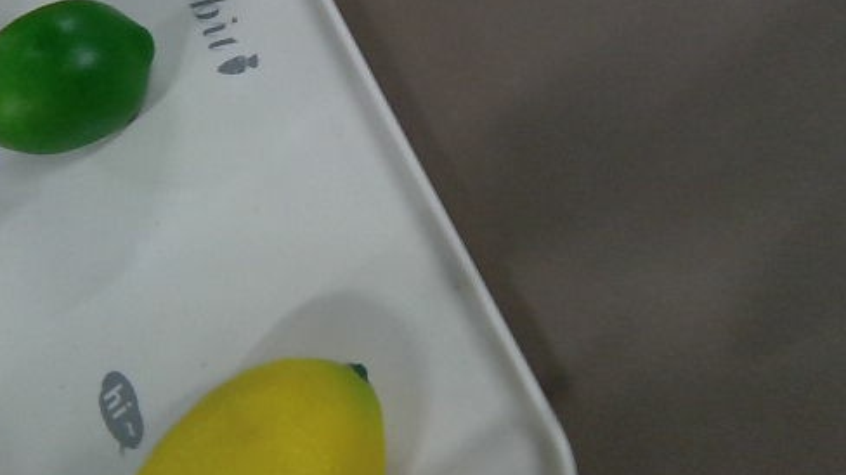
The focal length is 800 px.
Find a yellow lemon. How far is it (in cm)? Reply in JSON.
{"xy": [253, 465], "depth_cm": 21.6}
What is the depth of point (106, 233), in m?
0.31
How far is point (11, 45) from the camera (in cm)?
28.4
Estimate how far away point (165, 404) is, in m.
0.29
